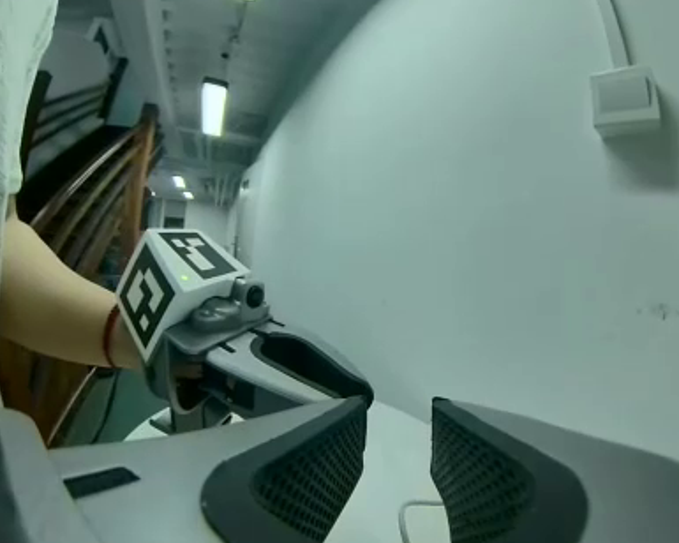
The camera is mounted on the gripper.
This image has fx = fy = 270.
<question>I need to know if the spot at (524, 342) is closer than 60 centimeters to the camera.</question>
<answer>Yes</answer>
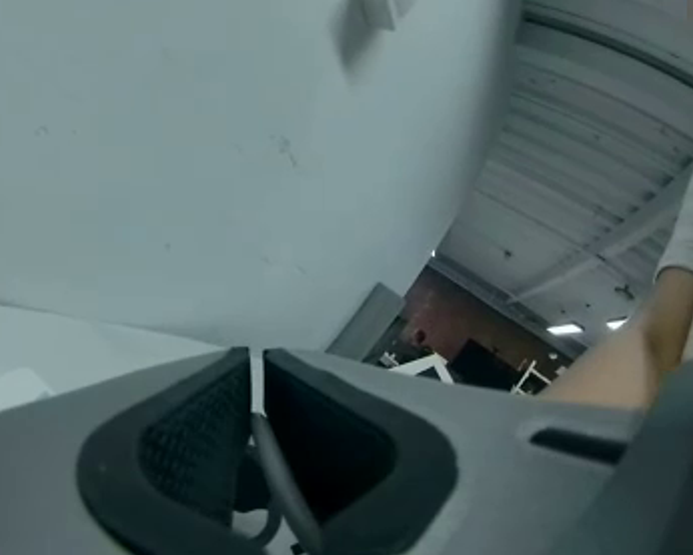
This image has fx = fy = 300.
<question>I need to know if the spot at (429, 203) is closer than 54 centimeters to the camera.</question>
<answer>No</answer>
